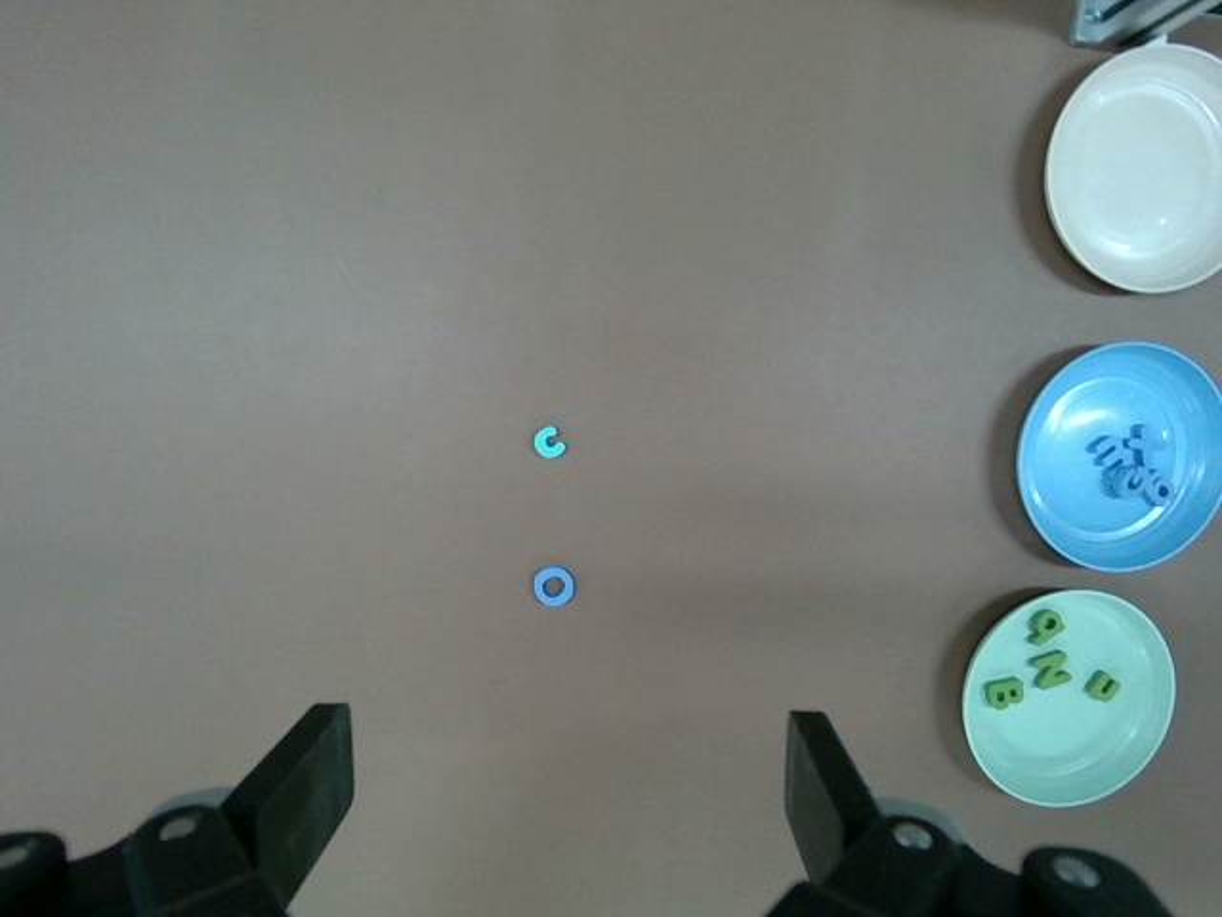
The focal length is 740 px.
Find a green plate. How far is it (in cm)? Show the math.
Pixel: (1062, 746)
Endpoints: (1069, 591), (1069, 805)
Size in the image = 805 - 591 = 214 px
Real size: about 19.5 cm
Depth = focal length * real size / size in the image = 740 * 19.5 / 214 = 67.4 cm
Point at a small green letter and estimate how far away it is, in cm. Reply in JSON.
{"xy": [1003, 692], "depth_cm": 65.2}
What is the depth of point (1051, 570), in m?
0.658
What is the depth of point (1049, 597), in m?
0.635
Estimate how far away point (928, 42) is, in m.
0.603
